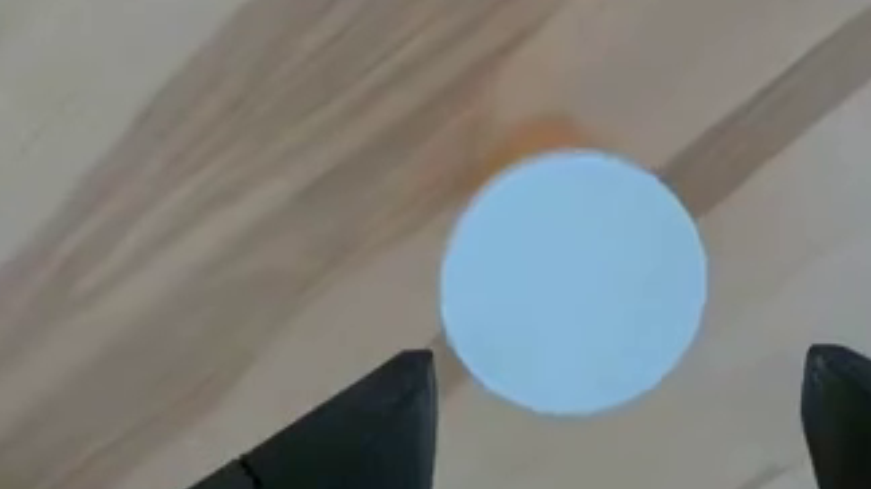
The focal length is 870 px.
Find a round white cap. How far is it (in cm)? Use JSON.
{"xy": [573, 278], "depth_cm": 14.2}
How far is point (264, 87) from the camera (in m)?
0.196
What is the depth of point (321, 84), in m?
0.197
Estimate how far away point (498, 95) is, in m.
0.200
